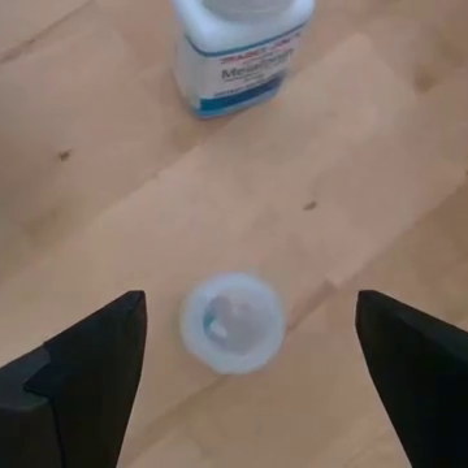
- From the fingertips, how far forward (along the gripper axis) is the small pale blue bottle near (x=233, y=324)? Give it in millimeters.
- About 67 millimeters along the axis.
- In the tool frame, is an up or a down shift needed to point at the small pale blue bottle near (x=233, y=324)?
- You'd move down.
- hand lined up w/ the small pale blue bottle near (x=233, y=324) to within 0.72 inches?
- Nope.
